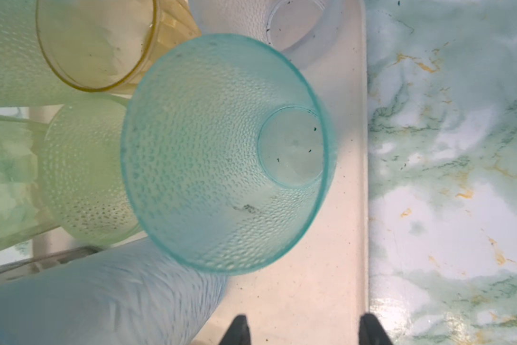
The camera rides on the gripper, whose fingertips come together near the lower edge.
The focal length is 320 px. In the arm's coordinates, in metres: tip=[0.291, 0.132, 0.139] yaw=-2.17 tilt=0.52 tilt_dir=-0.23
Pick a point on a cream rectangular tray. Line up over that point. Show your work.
Cream rectangular tray: pixel (300, 301)
Spot straight below the gripper: (335, 230)
Offset right in the picture ≈ -0.024 m
Offset up in the picture ≈ -0.048 m
Picture right, in the arm's axes = (cos(yaw), sin(yaw)) = (cos(-2.17), sin(-2.17)) = (-0.564, -0.826)
Picture up, in the arm's axes = (-sin(yaw), cos(yaw)) = (0.826, -0.564)
Move = offset right × picture right + offset up × picture up = -0.024 × (-0.564, -0.826) + (-0.048) × (0.826, -0.564) = (-0.026, 0.047) m
Goal = tip + move = (0.291, 0.132) + (-0.026, 0.047) = (0.265, 0.179) m
Length of the move = √((-0.026)² + 0.047²) = 0.054 m
Lined up to begin with (within 0.02 m)? 0.054 ≥ 0.02, so no
